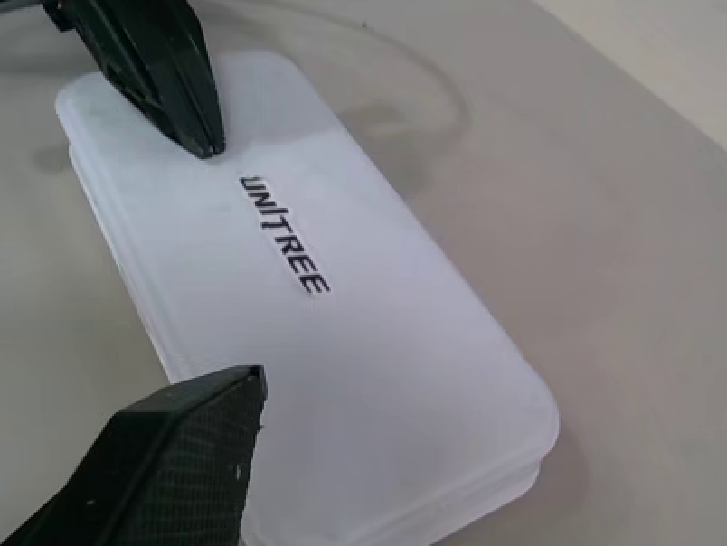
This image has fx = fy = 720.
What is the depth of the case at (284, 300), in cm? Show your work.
Real size ≈ 8.1 cm
Opposite edges: (160, 358), (427, 234)
Apparent size = √((427 − 160)² + (358 − 234)²) = 294 px
Depth = focal length × real size / apparent size = 720 × 8.1 / 294 = 19.8 cm
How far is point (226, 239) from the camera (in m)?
0.20
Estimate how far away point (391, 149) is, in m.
0.27
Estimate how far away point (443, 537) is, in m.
0.17
